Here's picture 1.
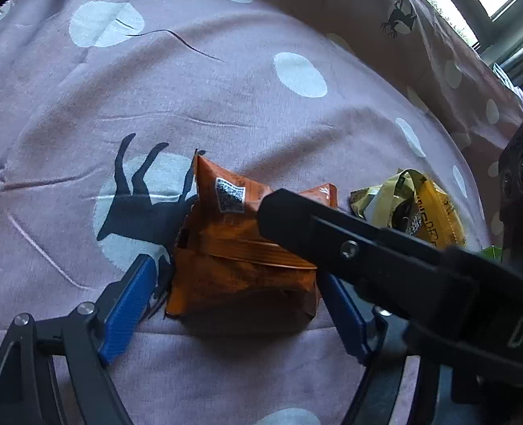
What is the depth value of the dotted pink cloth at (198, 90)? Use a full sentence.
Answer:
From where the picture was taken, the dotted pink cloth at (198, 90) is about 15.6 cm away.
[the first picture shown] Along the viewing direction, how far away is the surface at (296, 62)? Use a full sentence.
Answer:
Relative to the camera, the surface at (296, 62) sits at a depth of 23.0 cm.
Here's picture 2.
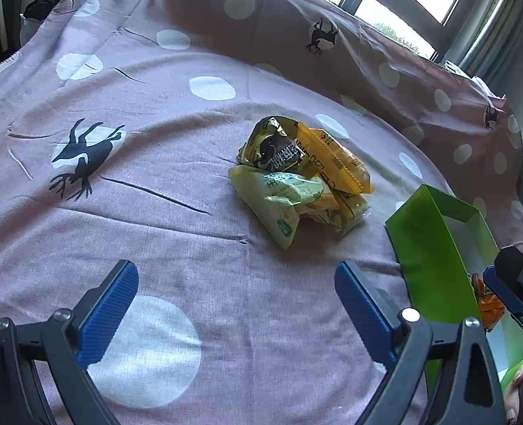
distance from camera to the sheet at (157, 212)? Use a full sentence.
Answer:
The estimated depth of the sheet at (157, 212) from the camera is 17.3 cm.
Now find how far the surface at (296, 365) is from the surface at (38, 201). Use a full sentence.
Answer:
As the crow flies, the surface at (38, 201) to the surface at (296, 365) is 21.2 cm.
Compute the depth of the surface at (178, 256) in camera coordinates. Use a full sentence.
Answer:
Looking through the camera, the surface at (178, 256) is about 16.0 cm away.
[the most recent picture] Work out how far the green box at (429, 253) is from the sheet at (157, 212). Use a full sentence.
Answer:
The distance separating the green box at (429, 253) and the sheet at (157, 212) is roughly 25.4 cm.
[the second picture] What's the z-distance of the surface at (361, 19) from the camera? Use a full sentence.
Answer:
The surface at (361, 19) is at a depth of 94.5 cm.
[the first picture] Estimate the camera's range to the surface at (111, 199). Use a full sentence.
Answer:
The distance from the camera to the surface at (111, 199) is 10.9 cm.
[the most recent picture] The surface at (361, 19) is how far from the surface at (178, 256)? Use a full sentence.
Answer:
Between the surface at (178, 256) and the surface at (361, 19), the distance is 143.6 cm.
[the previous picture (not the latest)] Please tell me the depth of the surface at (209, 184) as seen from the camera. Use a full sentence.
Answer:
The distance from the camera to the surface at (209, 184) is 10.4 cm.
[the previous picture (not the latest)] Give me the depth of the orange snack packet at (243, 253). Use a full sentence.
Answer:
Looking through the camera, the orange snack packet at (243, 253) is about 9.8 cm away.
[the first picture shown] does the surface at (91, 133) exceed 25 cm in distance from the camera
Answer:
no
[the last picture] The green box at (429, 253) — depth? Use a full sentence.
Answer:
The depth at the green box at (429, 253) is 20.9 cm.
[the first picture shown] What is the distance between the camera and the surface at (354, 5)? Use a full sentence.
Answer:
The camera sees the surface at (354, 5) at a depth of 30.2 cm.
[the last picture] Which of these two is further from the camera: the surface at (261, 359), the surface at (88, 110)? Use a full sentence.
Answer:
Given the surface at (261, 359) and the surface at (88, 110), the farther one from the lens is the surface at (88, 110).
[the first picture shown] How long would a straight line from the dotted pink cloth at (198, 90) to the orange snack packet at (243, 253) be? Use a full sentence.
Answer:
A string stretched from the dotted pink cloth at (198, 90) to the orange snack packet at (243, 253) would measure 12.2 cm.
